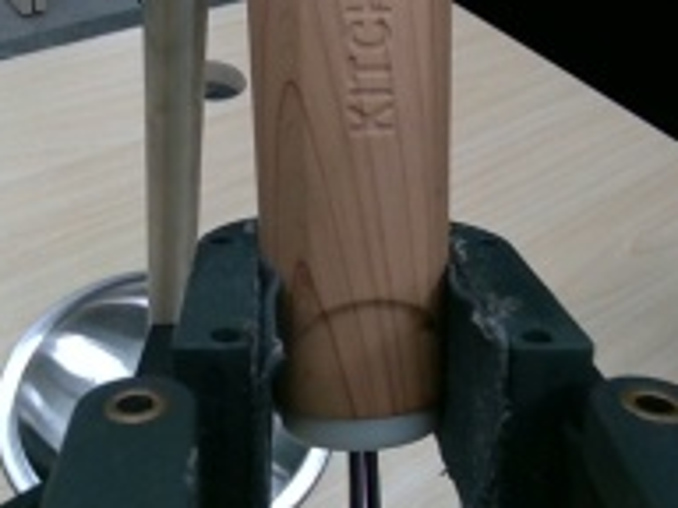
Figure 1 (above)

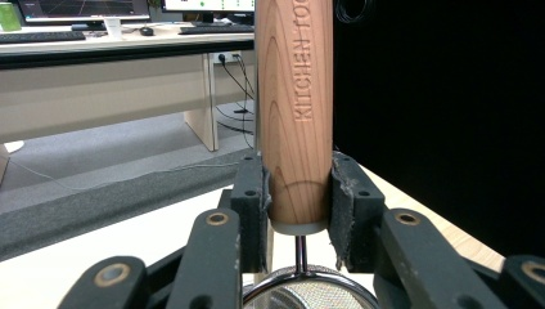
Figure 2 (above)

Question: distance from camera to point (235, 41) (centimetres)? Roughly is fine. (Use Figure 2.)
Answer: 144 cm

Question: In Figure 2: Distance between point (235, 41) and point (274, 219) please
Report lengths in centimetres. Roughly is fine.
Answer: 149 cm

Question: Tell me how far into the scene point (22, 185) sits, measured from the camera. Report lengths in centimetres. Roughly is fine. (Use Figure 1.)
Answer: 42 cm

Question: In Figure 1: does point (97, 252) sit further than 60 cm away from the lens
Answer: no

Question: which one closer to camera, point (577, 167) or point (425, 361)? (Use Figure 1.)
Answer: point (425, 361)

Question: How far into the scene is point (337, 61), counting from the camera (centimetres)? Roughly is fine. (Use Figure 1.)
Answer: 9 cm

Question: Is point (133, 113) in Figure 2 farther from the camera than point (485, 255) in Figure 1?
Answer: yes

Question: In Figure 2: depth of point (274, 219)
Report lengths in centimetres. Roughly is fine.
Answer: 10 cm

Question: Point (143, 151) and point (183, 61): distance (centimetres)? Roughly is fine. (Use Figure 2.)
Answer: 73 cm

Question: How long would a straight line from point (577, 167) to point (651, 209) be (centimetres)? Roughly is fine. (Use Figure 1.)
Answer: 5 cm

